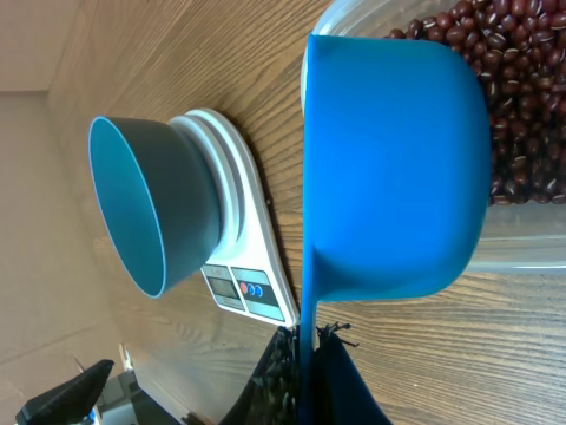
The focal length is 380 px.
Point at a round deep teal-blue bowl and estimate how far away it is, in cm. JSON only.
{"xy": [156, 193], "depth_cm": 28.2}
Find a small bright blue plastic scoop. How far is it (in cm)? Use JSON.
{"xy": [396, 130], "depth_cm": 9.1}
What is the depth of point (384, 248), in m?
0.092
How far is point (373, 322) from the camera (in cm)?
29.5
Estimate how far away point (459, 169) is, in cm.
9.2
